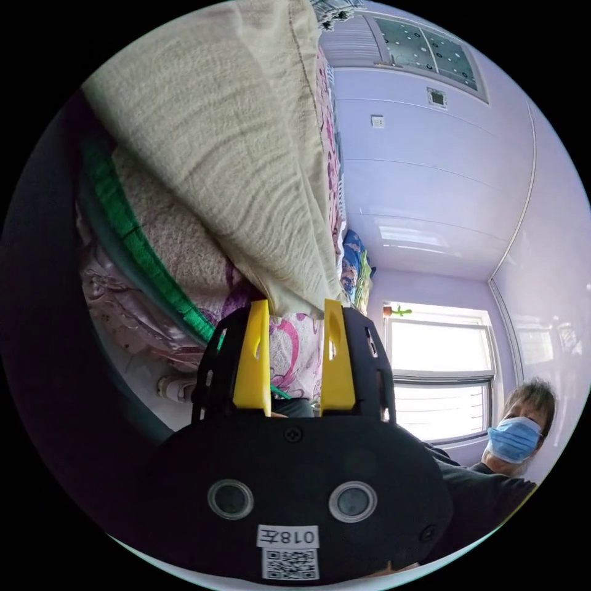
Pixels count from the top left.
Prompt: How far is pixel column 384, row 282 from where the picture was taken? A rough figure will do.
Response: Approx. 79 in

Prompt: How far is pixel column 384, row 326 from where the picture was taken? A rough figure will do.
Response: Approx. 70 in

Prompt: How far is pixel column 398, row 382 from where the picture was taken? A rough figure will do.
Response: Approx. 60 in

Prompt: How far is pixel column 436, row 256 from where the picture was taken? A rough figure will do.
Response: Approx. 67 in

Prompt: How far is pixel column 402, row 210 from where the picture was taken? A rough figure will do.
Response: Approx. 57 in

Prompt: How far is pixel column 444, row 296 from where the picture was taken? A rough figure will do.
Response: Approx. 69 in

